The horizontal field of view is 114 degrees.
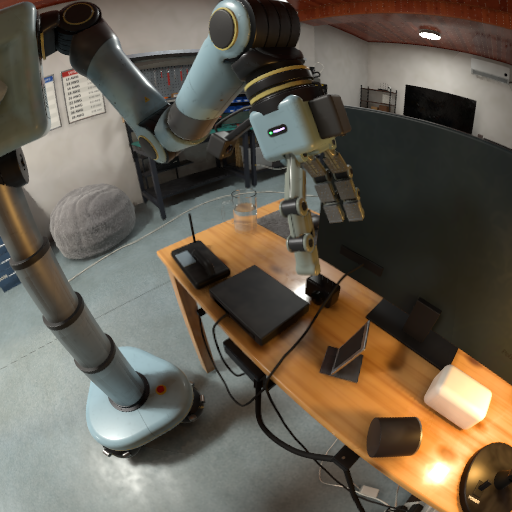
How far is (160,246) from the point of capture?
2210mm

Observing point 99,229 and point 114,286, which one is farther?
point 99,229

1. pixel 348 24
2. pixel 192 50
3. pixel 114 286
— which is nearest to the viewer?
pixel 114 286

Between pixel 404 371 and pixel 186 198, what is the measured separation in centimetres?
303.3

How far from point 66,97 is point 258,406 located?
3.14 m

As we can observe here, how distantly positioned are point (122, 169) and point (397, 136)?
308.6 centimetres

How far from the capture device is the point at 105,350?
0.67 metres

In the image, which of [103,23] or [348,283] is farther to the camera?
[348,283]

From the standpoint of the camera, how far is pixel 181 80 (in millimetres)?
2523

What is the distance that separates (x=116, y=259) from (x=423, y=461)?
2.39 m

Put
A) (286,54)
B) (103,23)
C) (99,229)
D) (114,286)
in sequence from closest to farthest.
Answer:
(286,54), (103,23), (114,286), (99,229)

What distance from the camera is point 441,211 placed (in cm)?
36.0

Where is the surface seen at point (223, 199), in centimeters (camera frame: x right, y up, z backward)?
(-38.3, 66.7, -297.1)

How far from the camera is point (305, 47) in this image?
3.29 meters

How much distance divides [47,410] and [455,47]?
7.33 m

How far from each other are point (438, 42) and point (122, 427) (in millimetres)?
6636

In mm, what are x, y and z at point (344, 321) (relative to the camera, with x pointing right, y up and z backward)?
(204, -151, -557)

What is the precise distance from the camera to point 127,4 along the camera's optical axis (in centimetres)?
162.6

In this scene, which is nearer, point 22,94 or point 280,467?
point 22,94

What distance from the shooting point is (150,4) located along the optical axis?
5.835ft

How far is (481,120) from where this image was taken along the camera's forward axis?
3269 mm

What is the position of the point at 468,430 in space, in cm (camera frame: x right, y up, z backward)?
(41.1, -33.7, -29.2)

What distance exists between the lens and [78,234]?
1.89 m
